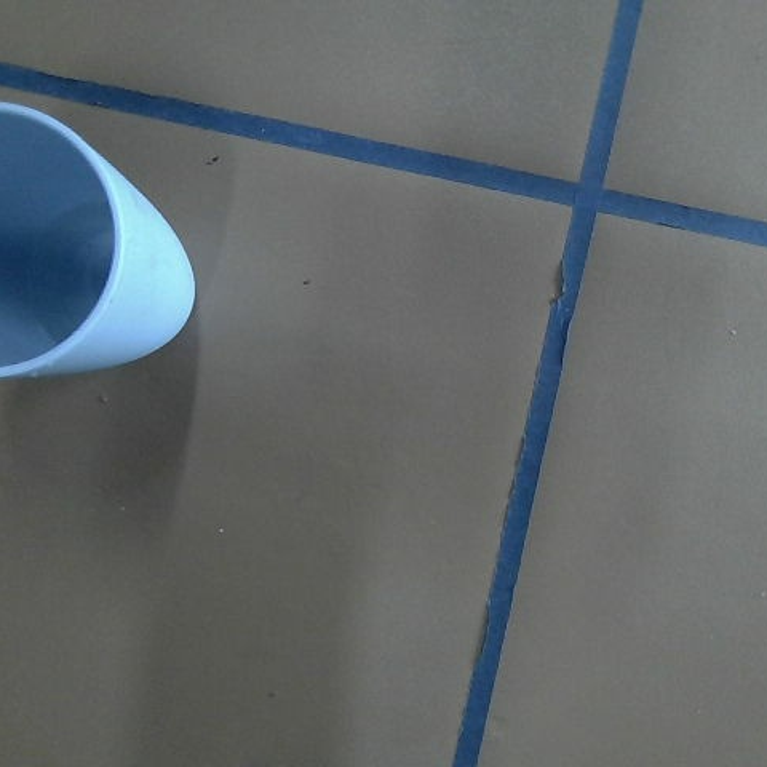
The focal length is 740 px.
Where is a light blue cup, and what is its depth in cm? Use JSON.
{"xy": [56, 272], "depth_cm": 29.5}
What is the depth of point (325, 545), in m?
0.316
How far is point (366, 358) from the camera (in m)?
0.315
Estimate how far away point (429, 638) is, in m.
0.316
